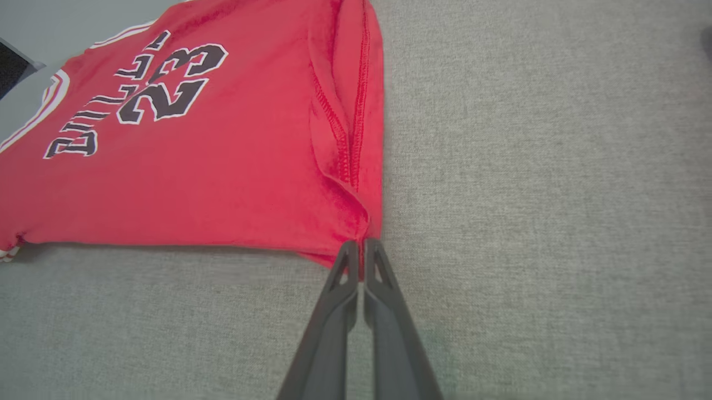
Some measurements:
At which pixel can you see a stitched hem, and how far away, in cm? (357, 112), 15.4 cm
The jersey seen at (222, 183) is how far from the camera? Approximately 16.0 cm
How far from the camera would you say the point at (127, 240) is? Approximately 16.4 cm
